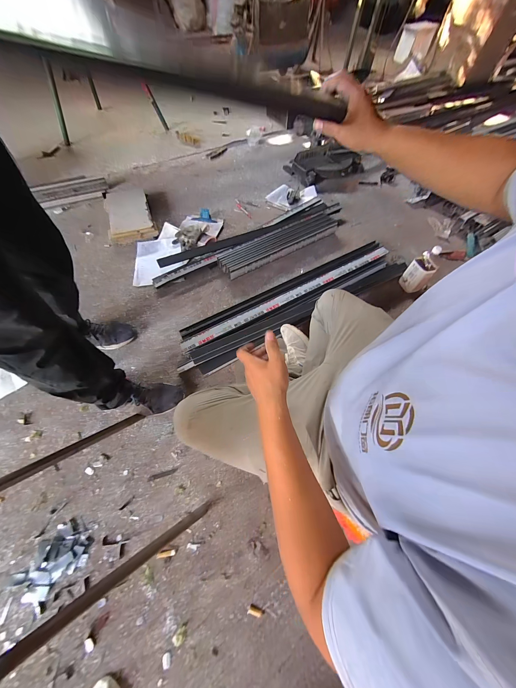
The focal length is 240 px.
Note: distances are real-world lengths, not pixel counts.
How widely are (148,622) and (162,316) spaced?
88.7 cm

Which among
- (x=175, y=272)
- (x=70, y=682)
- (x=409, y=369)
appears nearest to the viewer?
(x=409, y=369)

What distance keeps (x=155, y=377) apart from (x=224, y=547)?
0.55m

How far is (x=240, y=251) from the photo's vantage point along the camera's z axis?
1.14 meters

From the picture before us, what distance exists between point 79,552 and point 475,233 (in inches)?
84.57

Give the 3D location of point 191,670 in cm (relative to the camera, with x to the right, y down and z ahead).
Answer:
(-14.6, 72.1, 53.5)

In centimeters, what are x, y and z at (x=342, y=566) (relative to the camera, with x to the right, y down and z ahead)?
(8.5, 22.4, 24.4)

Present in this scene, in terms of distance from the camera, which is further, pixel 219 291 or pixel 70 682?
pixel 219 291

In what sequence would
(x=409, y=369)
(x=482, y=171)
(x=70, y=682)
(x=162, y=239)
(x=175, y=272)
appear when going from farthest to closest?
(x=162, y=239)
(x=175, y=272)
(x=70, y=682)
(x=482, y=171)
(x=409, y=369)

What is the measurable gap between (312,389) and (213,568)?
0.53 metres

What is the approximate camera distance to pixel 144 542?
636 mm

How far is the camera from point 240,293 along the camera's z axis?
1084mm

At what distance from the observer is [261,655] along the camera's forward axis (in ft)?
1.81

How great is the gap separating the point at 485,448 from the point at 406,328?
0.616 feet

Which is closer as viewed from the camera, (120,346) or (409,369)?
(409,369)

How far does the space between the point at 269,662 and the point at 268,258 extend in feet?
4.21

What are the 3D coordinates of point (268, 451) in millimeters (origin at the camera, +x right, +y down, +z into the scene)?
(15, 152, 344)

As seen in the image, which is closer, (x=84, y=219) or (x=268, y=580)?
(x=268, y=580)

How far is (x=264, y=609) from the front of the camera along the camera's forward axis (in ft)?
1.93

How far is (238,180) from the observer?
1567mm

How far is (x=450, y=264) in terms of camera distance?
1282 millimetres

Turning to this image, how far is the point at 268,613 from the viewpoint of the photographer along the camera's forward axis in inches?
22.96

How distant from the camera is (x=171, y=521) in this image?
0.67 m
